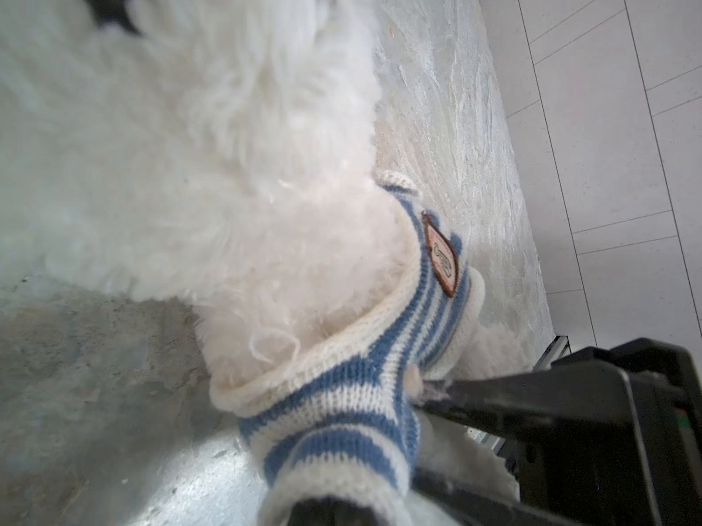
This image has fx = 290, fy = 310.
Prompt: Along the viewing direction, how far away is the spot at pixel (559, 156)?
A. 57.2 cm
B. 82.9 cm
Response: A

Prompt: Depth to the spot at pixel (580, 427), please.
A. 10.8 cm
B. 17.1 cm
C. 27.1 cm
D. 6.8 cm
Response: A

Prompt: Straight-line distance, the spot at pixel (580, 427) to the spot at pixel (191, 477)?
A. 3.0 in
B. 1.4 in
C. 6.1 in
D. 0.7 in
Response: C

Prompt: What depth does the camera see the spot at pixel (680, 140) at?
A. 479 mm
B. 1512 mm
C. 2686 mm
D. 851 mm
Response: A

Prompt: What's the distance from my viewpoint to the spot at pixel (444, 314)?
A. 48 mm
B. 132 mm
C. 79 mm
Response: B

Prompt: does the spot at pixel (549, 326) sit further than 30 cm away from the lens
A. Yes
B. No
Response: A

